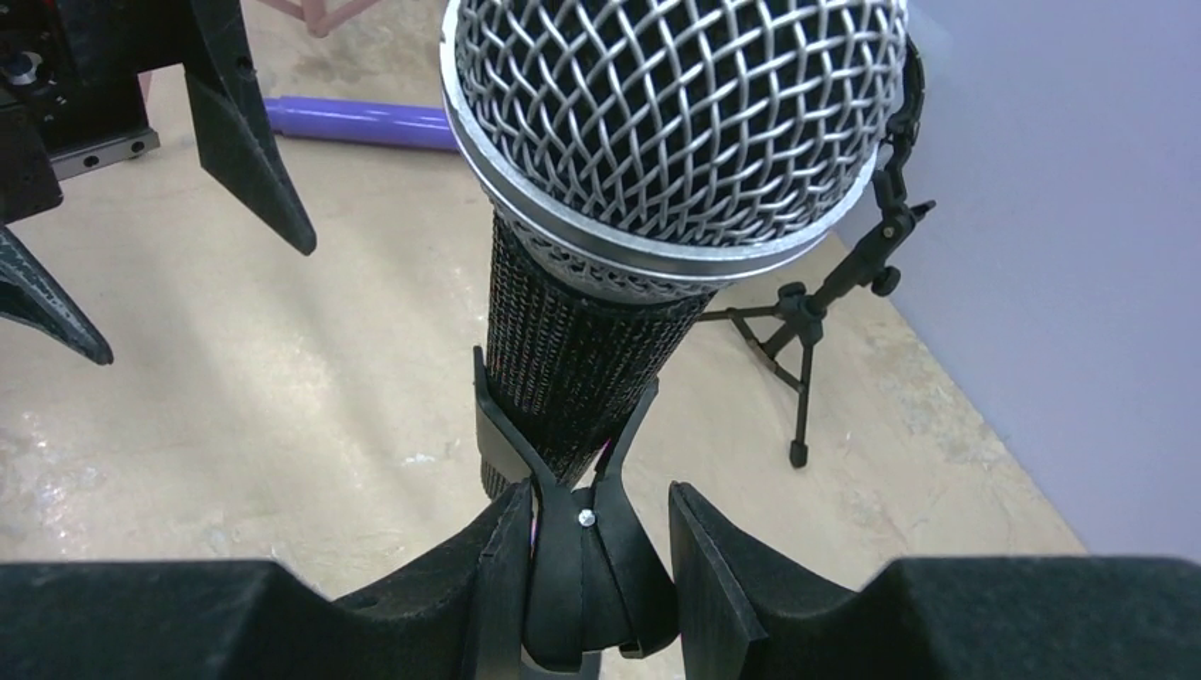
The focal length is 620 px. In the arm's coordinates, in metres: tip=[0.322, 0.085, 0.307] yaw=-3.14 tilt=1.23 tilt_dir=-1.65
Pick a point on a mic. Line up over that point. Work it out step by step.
Mic: pixel (673, 126)
Going straight down, the gripper lands at: (601, 498)
Error right in the picture ≈ -0.014 m, ignoring height (the point only appears right of the landing spot because of the viewpoint)
Error up in the picture ≈ 0.021 m
Picture right, in the arm's axes = (cos(yaw), sin(yaw)) = (cos(-3.14), sin(-3.14)) = (-1.000, -0.002)
Picture up, in the arm's axes = (-sin(yaw), cos(yaw)) = (0.002, -1.000)
Move = error right × picture right + error up × picture up = -0.014 × (-1.000, -0.002) + 0.021 × (0.002, -1.000) = (0.014, -0.021) m
Target = tip + move = (0.322, 0.085) + (0.014, -0.021) = (0.336, 0.064) m
Length of the move = √(0.014² + (-0.021)²) = 0.025 m
Lined up to begin with (within 0.02 m)? 0.025 ≥ 0.02, so no
